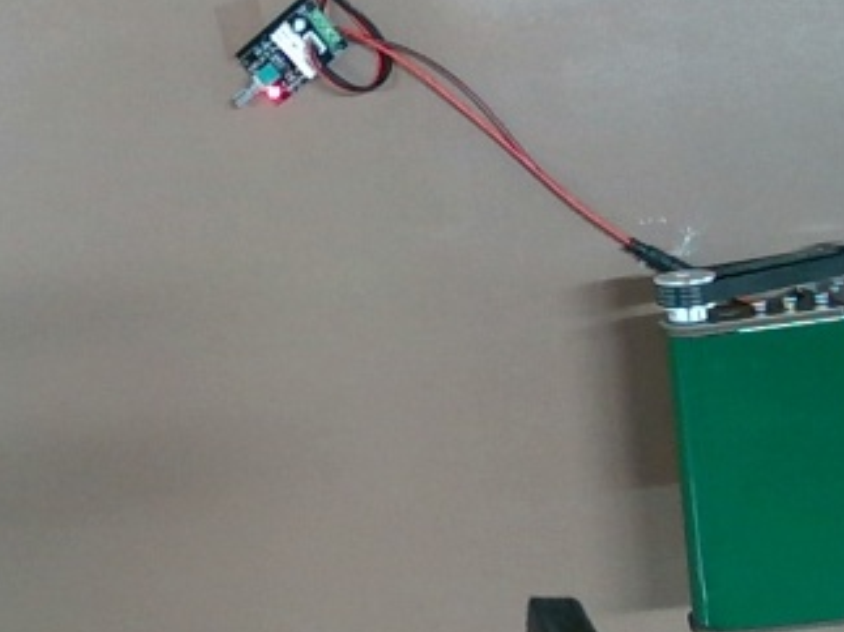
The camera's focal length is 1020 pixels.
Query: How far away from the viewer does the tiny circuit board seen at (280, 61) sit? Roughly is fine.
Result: approx. 21 inches
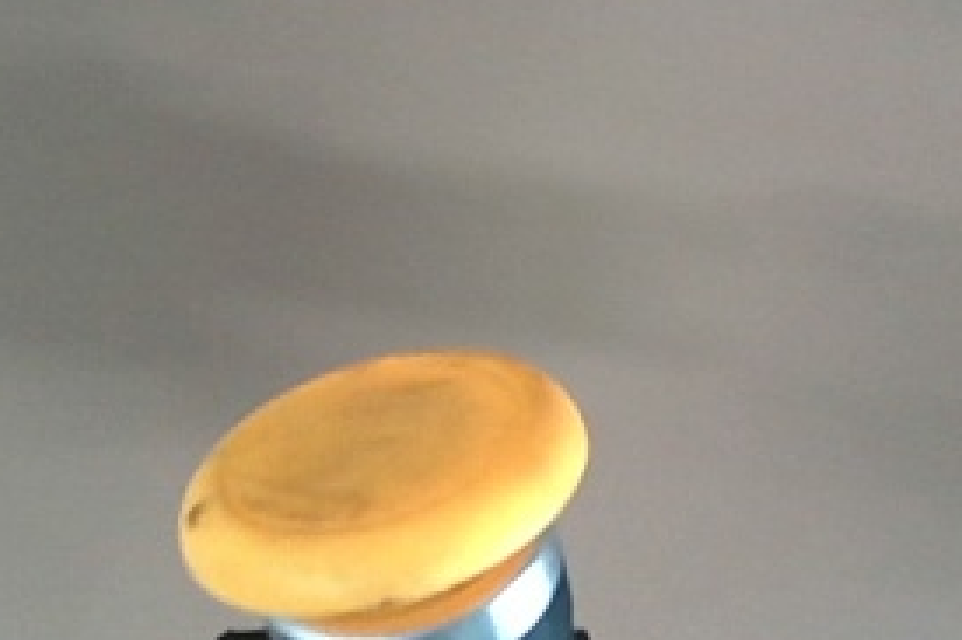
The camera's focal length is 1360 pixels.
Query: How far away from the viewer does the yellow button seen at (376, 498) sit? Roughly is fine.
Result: approx. 4 inches
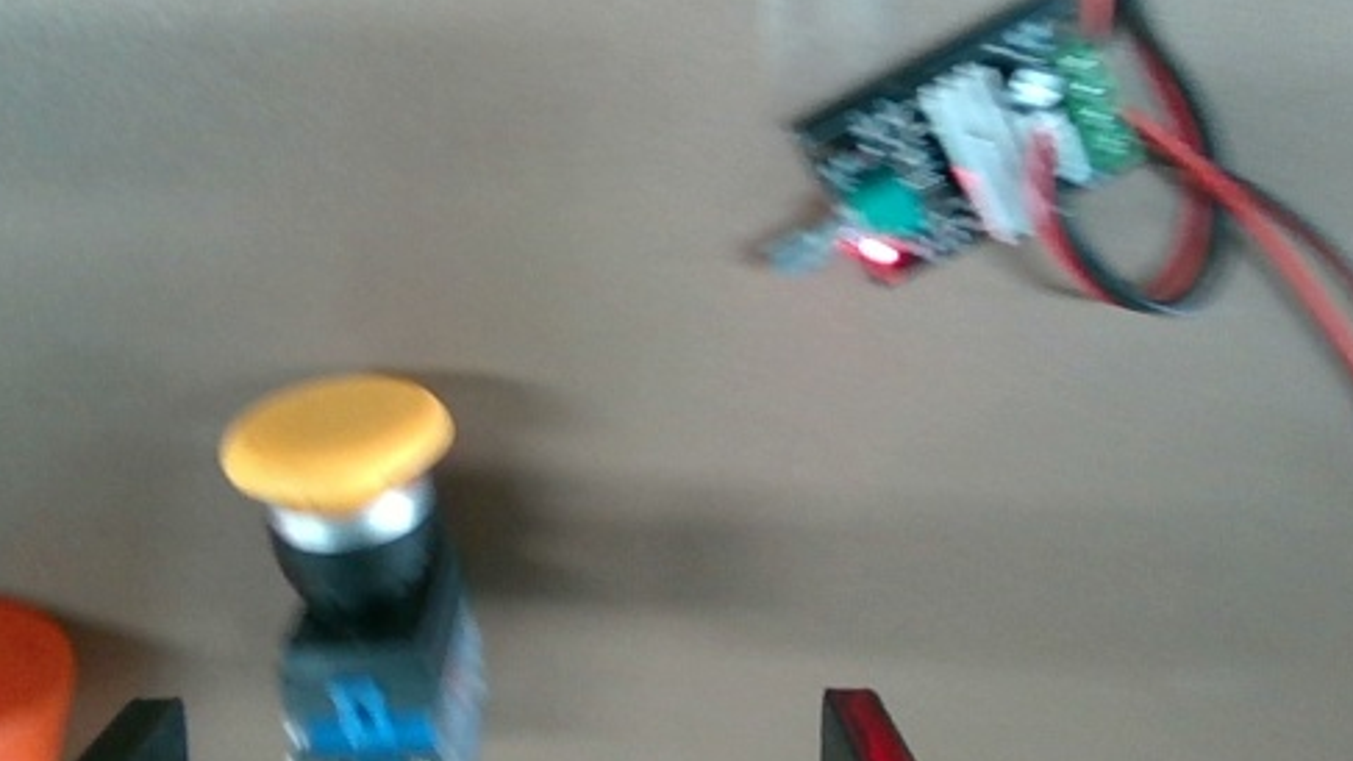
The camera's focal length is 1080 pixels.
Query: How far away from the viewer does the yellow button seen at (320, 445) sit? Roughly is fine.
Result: approx. 7 inches
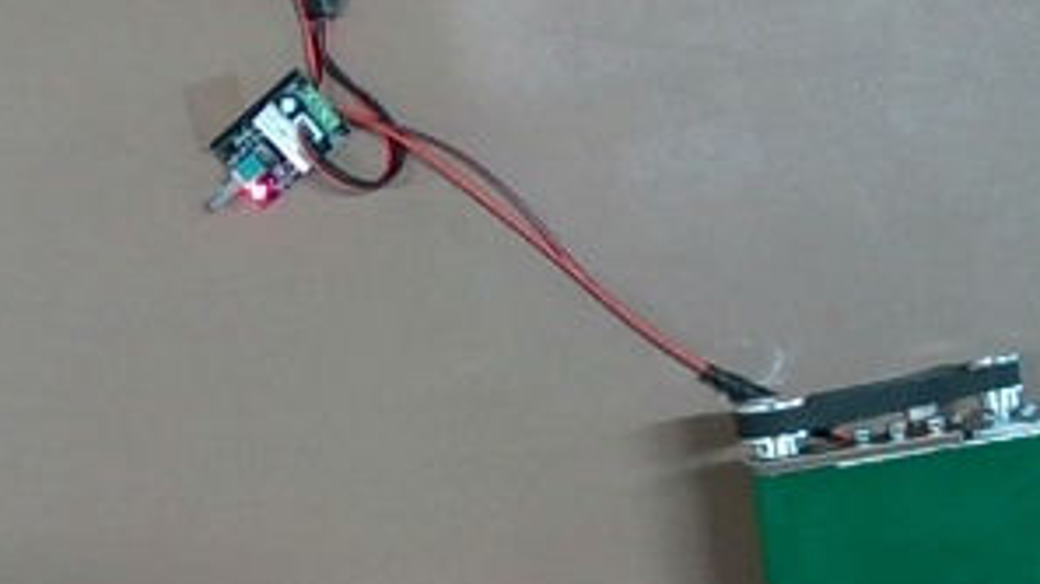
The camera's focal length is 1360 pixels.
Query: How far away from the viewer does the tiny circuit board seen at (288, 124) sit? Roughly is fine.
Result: approx. 22 inches
